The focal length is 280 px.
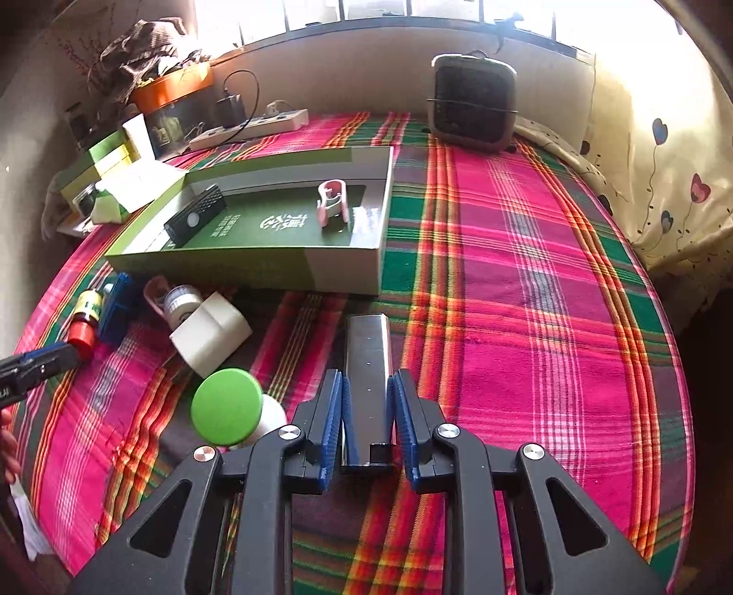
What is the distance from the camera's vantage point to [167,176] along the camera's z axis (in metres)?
0.329

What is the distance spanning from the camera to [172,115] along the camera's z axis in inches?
17.78

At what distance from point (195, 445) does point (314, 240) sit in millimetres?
155

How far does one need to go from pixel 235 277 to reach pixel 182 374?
70 mm

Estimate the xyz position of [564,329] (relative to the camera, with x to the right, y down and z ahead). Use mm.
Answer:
(120, 13, 138)

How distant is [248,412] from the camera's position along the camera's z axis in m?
0.095

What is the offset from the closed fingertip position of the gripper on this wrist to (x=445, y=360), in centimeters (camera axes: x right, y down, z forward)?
(3.9, -1.0, 0.5)

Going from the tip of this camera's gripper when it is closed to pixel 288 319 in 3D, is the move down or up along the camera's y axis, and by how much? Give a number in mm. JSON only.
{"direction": "up", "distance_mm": 30}

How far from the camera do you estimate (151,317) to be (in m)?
0.168

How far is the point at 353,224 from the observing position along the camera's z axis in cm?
20.7

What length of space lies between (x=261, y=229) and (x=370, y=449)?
18.7cm

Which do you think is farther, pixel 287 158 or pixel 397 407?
pixel 287 158

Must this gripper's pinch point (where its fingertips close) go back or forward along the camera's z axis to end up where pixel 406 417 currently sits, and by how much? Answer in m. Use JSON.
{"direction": "back", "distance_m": 0.045}

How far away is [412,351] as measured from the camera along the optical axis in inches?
5.49

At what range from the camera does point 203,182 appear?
0.265 m

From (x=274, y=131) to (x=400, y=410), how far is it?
51.1 cm

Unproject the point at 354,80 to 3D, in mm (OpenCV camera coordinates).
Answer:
(-20, -476, 448)

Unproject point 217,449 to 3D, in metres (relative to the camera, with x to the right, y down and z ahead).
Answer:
(-0.042, 0.041, 0.066)

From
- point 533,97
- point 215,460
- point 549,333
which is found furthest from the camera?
point 533,97

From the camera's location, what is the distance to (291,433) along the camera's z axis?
3.00 inches

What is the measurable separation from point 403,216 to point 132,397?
237mm

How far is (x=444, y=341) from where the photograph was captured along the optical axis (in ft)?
0.466

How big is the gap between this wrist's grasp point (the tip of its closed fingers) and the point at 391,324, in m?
0.038

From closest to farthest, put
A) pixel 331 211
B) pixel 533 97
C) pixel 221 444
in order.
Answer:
1. pixel 221 444
2. pixel 331 211
3. pixel 533 97

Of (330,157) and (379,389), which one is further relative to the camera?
(330,157)

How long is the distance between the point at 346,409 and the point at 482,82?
14.74 inches

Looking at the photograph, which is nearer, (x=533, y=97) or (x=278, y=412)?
(x=278, y=412)
